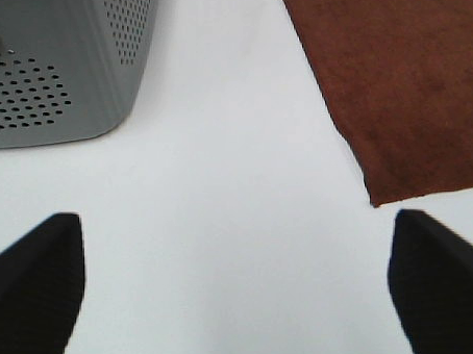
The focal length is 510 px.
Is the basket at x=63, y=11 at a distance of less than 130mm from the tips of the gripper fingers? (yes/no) no
